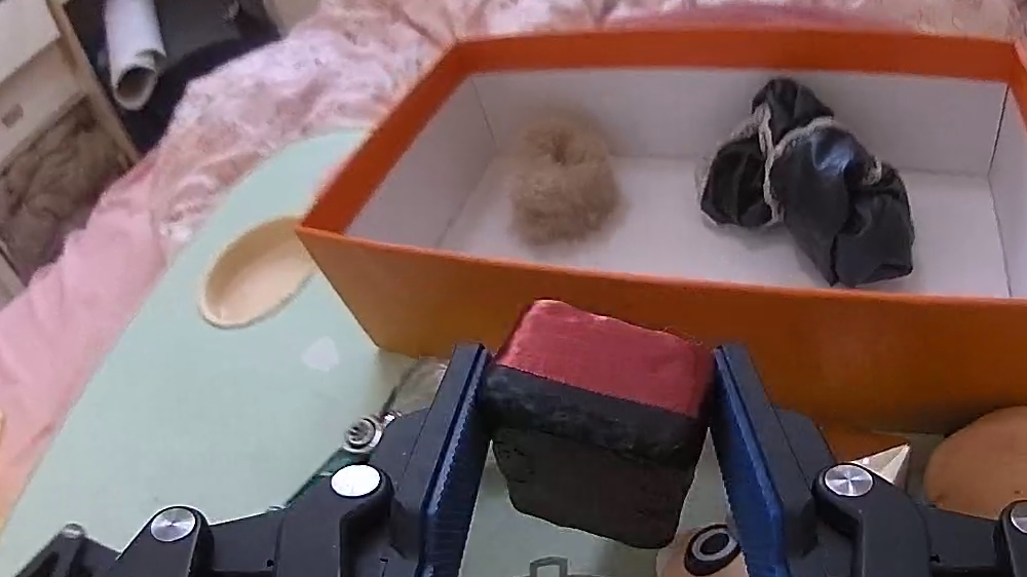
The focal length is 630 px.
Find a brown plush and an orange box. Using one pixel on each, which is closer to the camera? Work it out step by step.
Brown plush: pixel (562, 191), depth: about 24.3 cm
Orange box: pixel (1001, 303), depth: about 12.1 cm
Depths: 12.1 < 24.3
Answer: orange box
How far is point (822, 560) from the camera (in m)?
0.064
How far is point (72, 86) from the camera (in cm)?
135.3
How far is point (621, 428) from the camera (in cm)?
9.2
